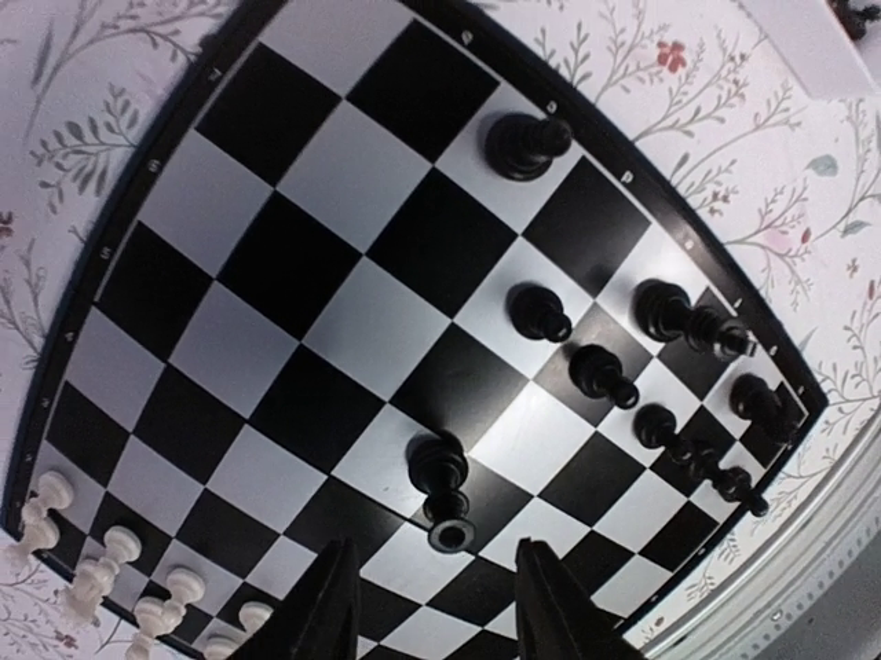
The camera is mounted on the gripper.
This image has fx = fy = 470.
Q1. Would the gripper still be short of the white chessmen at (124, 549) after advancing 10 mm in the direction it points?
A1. yes

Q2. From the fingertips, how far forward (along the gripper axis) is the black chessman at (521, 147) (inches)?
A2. 2.7 in

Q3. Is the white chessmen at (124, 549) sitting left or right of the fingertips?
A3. left

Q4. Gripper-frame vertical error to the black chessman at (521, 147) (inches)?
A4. up by 3.1 in

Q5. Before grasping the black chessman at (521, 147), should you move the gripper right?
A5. yes

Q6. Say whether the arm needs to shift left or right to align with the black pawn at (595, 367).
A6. right

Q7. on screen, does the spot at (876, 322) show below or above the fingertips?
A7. above

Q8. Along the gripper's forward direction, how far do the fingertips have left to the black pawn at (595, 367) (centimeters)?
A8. 5.6 cm

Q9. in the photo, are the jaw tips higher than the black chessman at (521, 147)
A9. no

